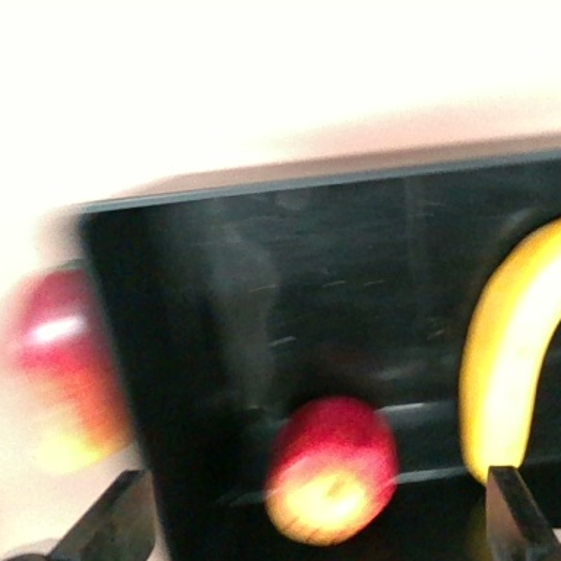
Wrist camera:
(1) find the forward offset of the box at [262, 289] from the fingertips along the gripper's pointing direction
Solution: 169 mm
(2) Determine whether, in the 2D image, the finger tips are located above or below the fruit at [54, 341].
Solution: below
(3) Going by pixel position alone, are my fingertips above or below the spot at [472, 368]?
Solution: below
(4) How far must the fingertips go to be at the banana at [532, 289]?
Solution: 184 mm
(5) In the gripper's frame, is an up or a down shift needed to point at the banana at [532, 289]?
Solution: up
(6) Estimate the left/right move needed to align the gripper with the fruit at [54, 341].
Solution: left: 140 mm
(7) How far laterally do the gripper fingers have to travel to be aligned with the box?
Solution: left: 47 mm
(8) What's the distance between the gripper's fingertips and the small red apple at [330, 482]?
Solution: 155 mm
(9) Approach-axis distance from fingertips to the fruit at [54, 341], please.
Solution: 115 mm
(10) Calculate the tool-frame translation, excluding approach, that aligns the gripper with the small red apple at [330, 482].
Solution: left: 6 mm, then down: 69 mm
